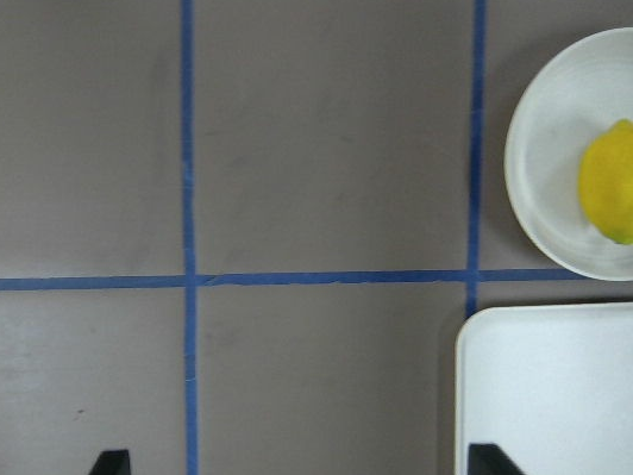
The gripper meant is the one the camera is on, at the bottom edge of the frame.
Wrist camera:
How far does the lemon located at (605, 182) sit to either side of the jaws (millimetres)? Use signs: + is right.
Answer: +248
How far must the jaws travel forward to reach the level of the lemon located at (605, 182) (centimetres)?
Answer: 26.4
